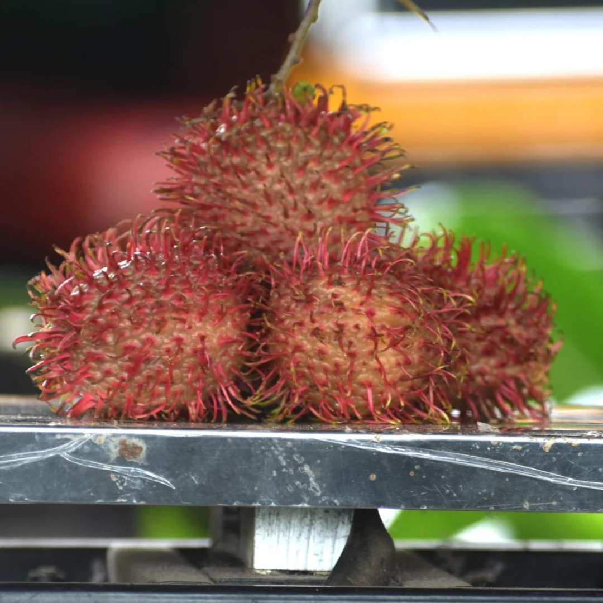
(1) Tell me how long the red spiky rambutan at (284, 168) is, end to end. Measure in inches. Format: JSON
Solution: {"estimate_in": 2.3}
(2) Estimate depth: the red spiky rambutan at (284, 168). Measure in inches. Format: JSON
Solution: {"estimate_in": 13.3}
